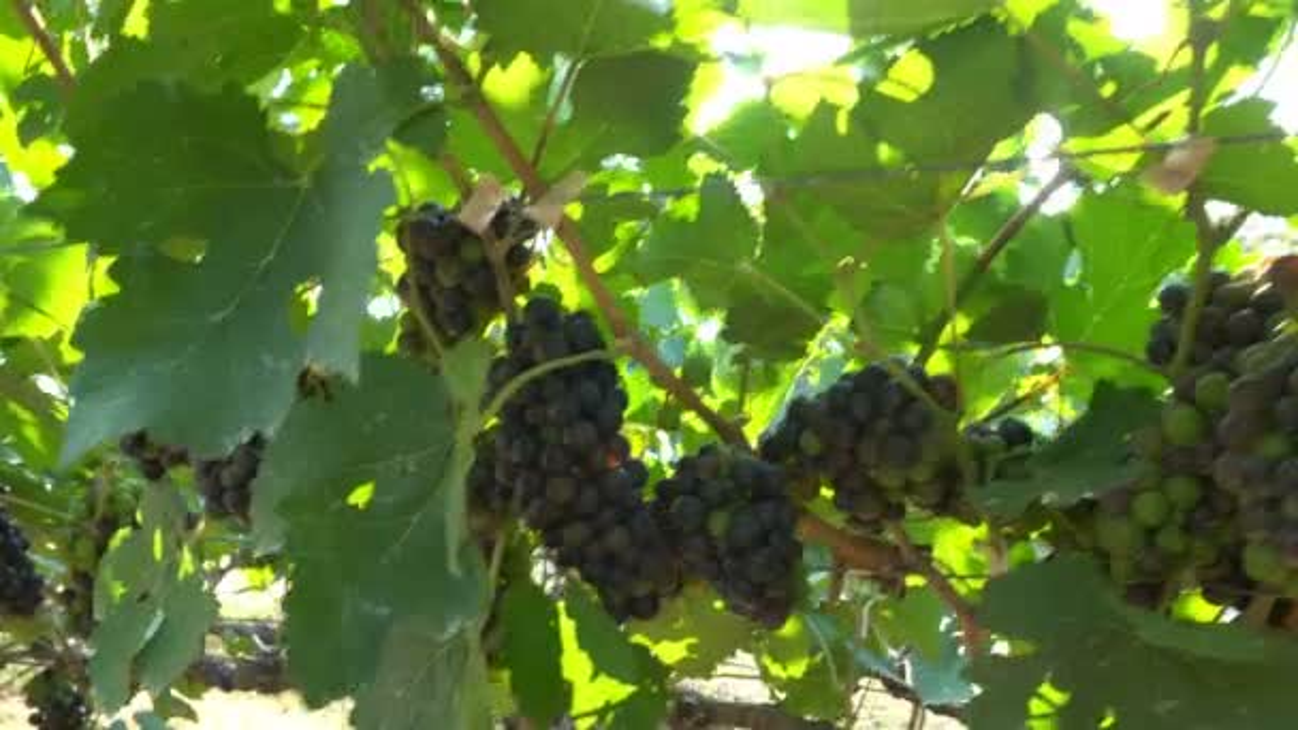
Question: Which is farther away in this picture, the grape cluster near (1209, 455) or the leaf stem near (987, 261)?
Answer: the leaf stem

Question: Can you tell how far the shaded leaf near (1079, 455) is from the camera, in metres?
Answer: roughly 0.964 metres

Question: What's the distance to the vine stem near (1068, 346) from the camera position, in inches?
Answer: roughly 39.5 inches

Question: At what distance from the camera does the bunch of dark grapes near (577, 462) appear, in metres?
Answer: roughly 1.003 metres

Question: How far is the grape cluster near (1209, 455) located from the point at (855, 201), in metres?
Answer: roughly 0.237 metres

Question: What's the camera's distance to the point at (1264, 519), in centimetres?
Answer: roughly 84.4 centimetres

